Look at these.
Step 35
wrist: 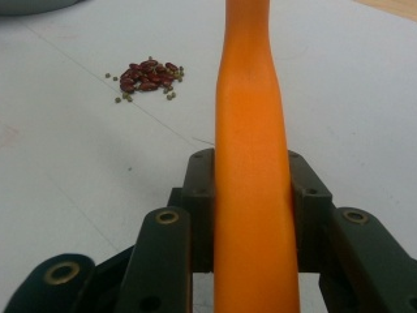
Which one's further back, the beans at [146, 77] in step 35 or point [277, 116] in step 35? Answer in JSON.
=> {"answer": "beans at [146, 77] in step 35"}
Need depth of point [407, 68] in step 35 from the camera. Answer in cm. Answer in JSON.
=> {"answer_cm": 27.4}
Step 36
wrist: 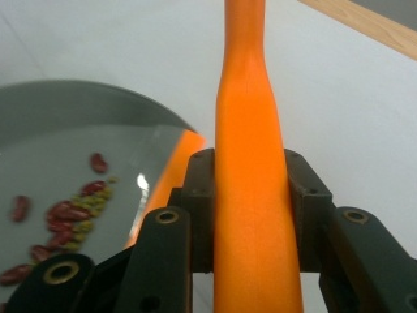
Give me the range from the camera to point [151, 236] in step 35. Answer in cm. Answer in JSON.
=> {"answer_cm": 6.5}
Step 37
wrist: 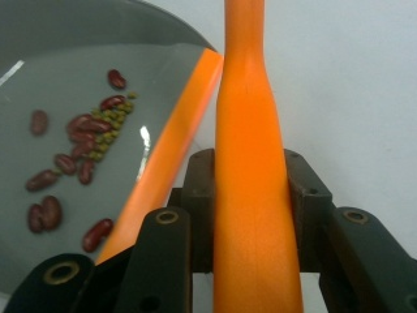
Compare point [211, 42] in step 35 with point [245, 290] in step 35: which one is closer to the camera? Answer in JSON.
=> {"answer": "point [245, 290] in step 35"}
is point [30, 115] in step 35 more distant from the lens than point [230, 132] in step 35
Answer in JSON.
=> {"answer": true}
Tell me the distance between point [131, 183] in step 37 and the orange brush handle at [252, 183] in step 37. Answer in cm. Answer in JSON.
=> {"answer_cm": 9.2}
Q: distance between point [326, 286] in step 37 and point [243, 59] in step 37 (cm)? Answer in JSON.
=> {"answer_cm": 9.0}
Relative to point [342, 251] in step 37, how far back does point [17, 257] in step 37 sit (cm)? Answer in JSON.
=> {"answer_cm": 7.9}
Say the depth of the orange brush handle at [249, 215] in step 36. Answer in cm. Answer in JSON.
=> {"answer_cm": 7.9}
